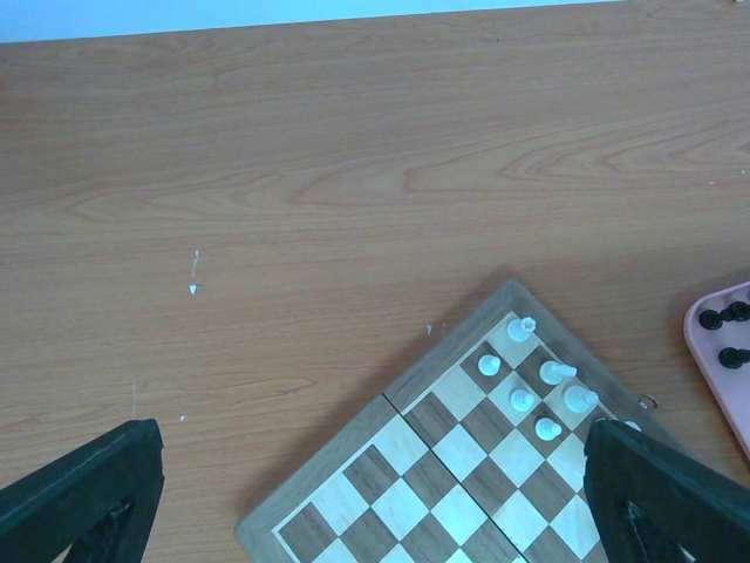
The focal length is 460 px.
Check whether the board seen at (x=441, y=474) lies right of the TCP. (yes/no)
yes

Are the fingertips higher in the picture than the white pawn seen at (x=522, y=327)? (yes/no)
no

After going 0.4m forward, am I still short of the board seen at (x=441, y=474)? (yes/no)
no

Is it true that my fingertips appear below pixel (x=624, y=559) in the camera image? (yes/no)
no

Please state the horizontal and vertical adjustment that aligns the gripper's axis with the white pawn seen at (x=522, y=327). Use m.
0.117m to the right; 0.112m down

